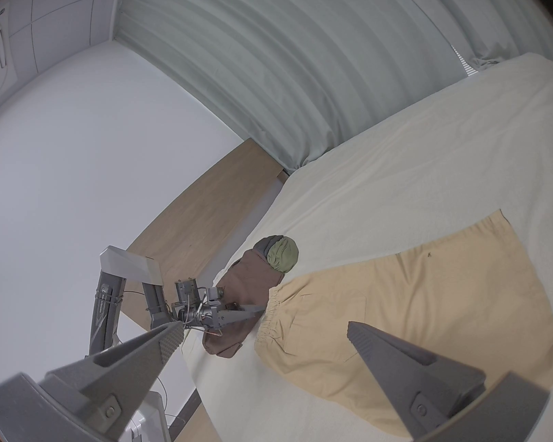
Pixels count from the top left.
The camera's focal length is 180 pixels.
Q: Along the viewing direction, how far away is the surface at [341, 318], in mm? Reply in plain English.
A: From the viewpoint of this photo, the surface at [341, 318] is 261 millimeters away.
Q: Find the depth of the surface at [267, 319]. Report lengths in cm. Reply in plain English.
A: From where the picture was taken, the surface at [267, 319] is about 34.3 centimeters away.
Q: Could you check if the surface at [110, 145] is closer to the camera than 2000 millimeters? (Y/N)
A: Y
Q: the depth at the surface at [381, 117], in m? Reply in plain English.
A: The z-distance from the camera to the surface at [381, 117] is 0.914 meters.
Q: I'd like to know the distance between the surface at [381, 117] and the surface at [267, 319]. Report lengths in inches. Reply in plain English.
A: A string stretched from the surface at [381, 117] to the surface at [267, 319] would measure 47.6 inches.
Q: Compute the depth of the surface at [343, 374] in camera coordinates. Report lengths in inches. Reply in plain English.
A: From where the picture was taken, the surface at [343, 374] is about 7.2 inches away.
